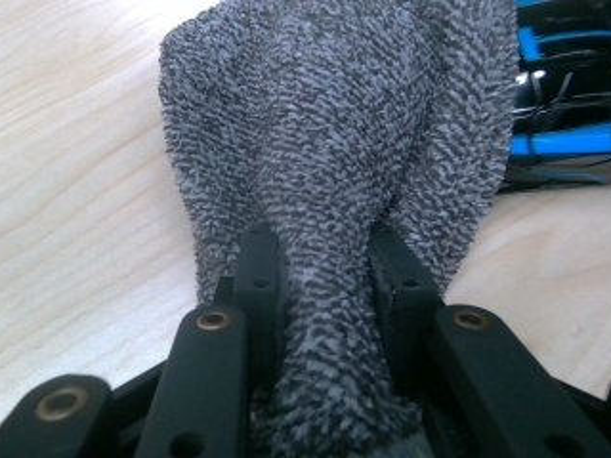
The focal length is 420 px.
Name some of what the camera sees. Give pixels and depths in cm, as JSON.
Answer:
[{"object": "cloth", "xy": [331, 151], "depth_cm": 9.2}, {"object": "car", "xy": [598, 105], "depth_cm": 12.2}]

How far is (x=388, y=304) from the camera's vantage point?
0.245 ft

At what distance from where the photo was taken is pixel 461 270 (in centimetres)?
13.2

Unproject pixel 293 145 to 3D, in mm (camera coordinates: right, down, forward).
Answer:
(-3, -19, 94)

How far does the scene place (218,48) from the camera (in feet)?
0.37

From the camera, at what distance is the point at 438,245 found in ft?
0.32

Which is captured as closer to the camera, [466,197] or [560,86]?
[466,197]

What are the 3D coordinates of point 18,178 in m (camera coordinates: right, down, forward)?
(-0.098, -0.017, 0.134)

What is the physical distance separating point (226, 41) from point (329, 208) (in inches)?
2.40

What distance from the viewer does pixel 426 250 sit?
9.7cm

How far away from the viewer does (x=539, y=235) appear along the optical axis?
0.14 meters

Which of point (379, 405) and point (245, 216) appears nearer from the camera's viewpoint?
point (379, 405)

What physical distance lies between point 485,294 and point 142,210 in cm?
11.2

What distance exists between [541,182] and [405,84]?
0.07 metres

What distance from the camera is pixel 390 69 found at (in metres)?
0.10

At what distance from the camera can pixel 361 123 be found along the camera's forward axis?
0.10m

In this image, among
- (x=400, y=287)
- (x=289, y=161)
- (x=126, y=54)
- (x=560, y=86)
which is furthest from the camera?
(x=126, y=54)
